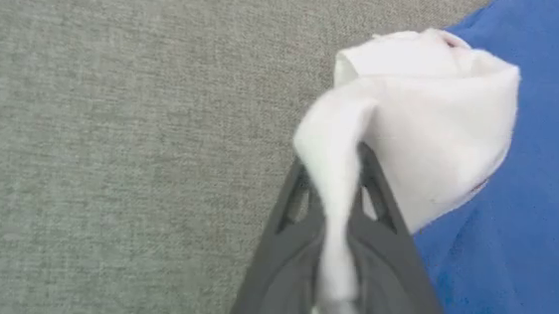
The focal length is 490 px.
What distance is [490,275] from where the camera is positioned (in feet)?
0.524

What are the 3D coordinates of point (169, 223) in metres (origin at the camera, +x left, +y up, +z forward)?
(0.030, -0.018, 0.147)

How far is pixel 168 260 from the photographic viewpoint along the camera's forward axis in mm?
145

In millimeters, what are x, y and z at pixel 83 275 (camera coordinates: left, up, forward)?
(49, -30, 138)

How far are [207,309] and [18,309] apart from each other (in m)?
0.046

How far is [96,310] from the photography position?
0.138 m

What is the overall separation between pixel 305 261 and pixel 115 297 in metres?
0.083

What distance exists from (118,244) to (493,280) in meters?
0.115

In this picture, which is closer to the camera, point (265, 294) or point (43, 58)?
point (265, 294)

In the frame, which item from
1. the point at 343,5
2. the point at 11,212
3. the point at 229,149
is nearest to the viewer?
the point at 11,212

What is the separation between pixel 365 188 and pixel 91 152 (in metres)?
0.087

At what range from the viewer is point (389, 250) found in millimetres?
72

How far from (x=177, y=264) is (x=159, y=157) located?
1.20 inches

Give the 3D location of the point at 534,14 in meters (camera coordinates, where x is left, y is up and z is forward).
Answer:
(-0.129, 0.071, 0.227)

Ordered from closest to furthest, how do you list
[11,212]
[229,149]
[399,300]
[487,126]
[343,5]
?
[399,300] < [487,126] < [11,212] < [229,149] < [343,5]

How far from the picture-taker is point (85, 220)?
0.140m

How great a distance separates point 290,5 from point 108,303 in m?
0.112

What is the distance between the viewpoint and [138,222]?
14.4 centimetres

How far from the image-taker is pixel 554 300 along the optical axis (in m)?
0.176

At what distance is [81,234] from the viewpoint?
13.9cm

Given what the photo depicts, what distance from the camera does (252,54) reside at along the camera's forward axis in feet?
0.551

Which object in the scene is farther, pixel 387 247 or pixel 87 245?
pixel 87 245

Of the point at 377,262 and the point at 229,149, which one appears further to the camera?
the point at 229,149
